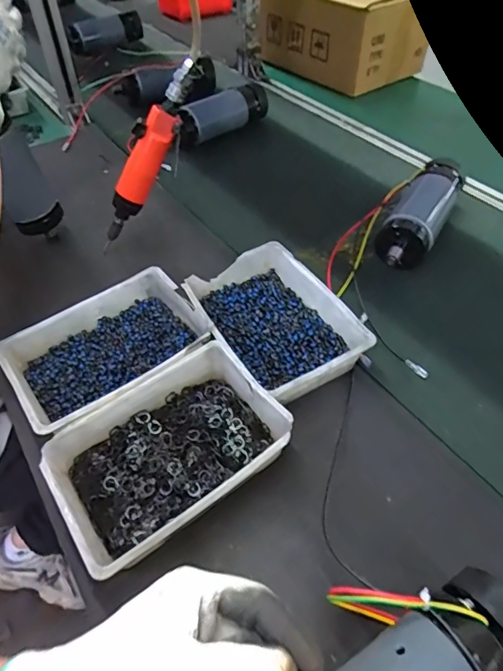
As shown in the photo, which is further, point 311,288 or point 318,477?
point 311,288

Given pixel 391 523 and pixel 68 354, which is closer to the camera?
pixel 391 523

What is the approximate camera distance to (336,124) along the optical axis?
95.7 cm

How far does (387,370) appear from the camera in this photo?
52.6 centimetres

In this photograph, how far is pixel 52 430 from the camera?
0.43 meters

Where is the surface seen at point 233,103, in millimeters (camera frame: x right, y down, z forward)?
(-36, -460, 925)

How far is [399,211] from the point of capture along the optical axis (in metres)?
0.67

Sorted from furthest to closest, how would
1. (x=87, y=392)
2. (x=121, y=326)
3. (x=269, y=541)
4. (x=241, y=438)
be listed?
(x=121, y=326)
(x=87, y=392)
(x=241, y=438)
(x=269, y=541)

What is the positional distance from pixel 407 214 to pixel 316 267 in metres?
0.15

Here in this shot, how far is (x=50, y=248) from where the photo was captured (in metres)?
0.72

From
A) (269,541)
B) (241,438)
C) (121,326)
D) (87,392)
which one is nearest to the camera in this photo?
(269,541)

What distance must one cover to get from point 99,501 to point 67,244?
1.483ft

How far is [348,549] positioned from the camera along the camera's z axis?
39.2 centimetres

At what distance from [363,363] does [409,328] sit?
101 mm

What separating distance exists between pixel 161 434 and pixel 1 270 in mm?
428

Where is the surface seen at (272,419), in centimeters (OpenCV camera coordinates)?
(1.9, 7.7, 43.4)

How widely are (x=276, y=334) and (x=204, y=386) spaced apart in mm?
111

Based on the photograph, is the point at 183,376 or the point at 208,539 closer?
the point at 208,539

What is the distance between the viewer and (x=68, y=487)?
428 mm

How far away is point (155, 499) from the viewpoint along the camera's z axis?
426 millimetres

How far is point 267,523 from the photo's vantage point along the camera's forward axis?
42.1cm

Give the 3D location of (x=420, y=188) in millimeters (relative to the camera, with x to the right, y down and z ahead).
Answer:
(252, -219, 698)

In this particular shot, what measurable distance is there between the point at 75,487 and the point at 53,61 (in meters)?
0.81
